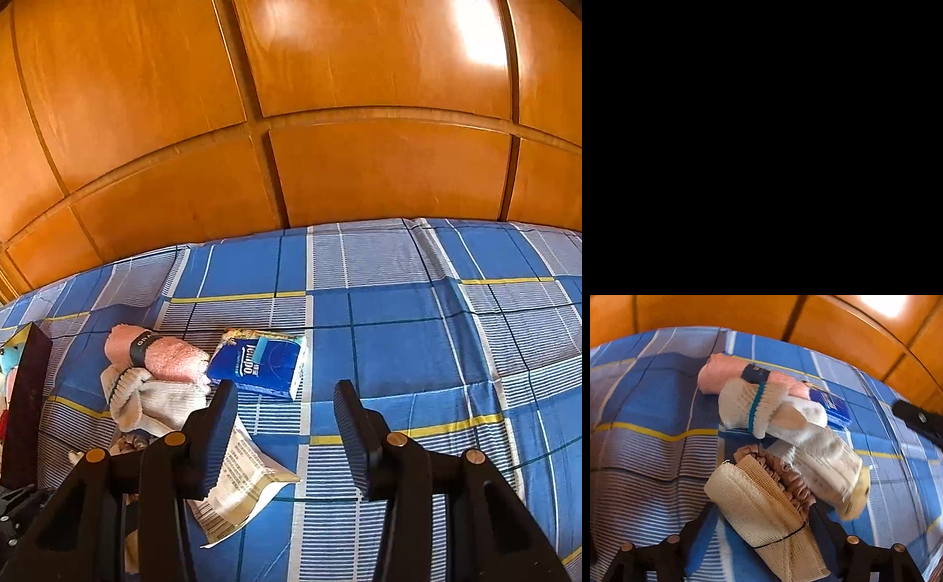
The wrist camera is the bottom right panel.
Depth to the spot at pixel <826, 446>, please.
15.3 cm
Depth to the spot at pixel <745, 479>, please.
11.0 cm
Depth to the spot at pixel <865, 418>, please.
27.8 cm
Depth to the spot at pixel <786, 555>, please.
9.6 cm
